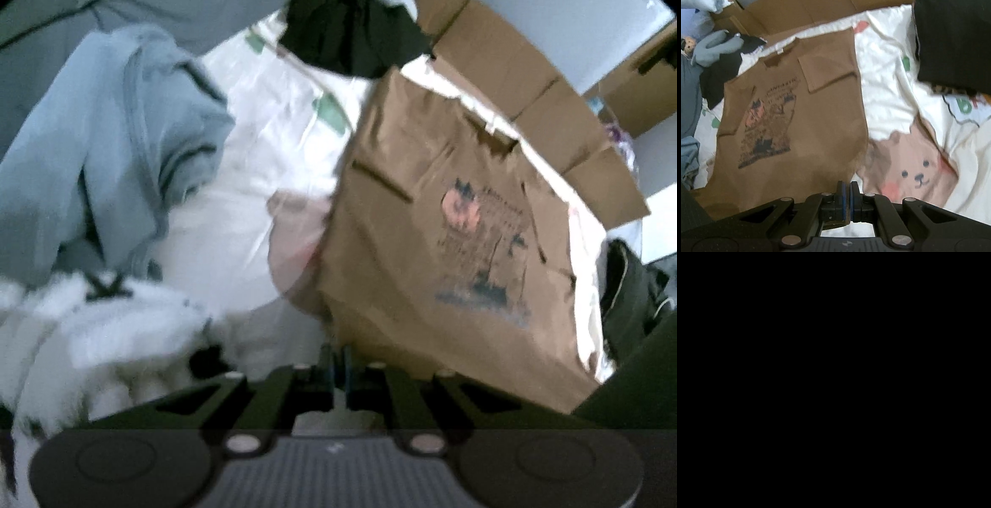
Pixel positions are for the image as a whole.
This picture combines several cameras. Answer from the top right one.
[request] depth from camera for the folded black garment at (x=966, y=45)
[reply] 27.8 cm
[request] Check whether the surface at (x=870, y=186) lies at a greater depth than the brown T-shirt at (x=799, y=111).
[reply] no
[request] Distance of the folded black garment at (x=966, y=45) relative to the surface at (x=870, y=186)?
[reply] 32.5 cm
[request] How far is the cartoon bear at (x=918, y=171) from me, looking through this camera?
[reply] 28.1 cm
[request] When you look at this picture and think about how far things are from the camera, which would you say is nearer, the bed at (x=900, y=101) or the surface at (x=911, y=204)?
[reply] the surface at (x=911, y=204)
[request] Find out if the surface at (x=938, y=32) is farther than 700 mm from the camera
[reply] no
